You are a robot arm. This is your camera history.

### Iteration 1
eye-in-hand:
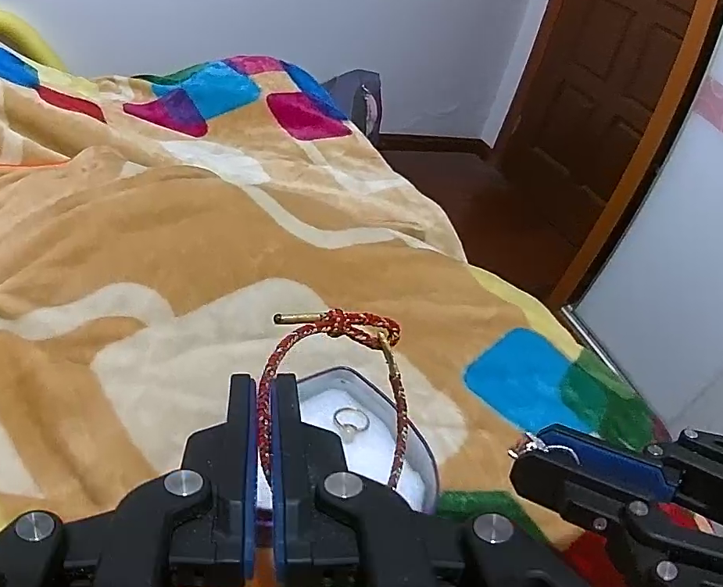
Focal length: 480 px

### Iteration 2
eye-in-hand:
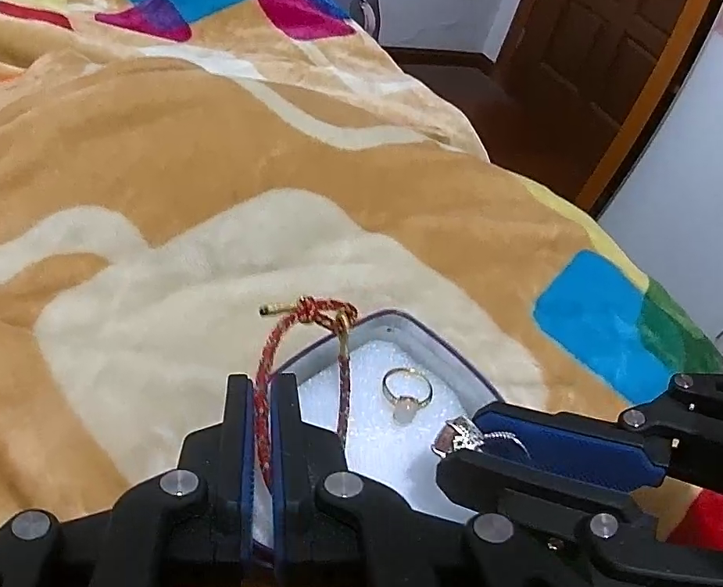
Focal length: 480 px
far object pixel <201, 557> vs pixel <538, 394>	pixel <538, 394>
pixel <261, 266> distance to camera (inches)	8
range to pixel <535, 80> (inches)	73
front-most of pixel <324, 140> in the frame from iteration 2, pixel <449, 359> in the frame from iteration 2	pixel <449, 359> in the frame from iteration 2
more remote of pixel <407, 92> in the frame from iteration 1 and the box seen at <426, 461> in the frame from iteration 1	pixel <407, 92> in the frame from iteration 1
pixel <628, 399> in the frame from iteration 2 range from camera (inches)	8
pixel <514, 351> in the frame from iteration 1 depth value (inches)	13
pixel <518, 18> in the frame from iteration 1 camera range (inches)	72
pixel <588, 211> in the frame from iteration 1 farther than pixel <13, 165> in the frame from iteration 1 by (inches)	57
